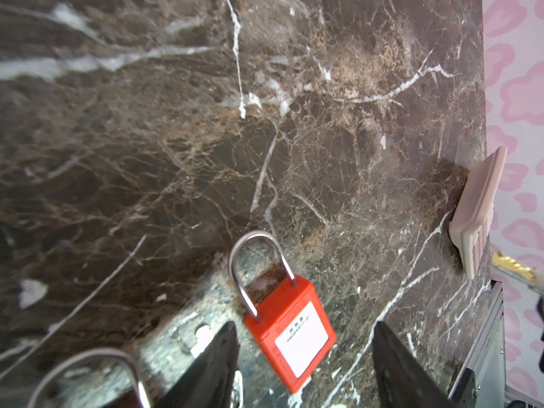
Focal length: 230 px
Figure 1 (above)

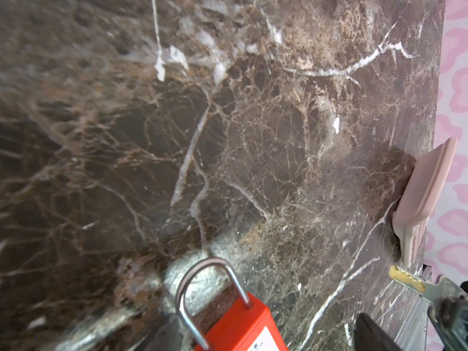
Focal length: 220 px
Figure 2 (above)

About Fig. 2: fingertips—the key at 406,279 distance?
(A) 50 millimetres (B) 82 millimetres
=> B
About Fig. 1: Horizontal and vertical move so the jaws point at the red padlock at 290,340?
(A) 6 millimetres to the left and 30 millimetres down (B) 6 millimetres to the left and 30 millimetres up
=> A
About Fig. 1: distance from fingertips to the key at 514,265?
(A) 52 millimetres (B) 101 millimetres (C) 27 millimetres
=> B
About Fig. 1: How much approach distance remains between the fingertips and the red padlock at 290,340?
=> 18 millimetres
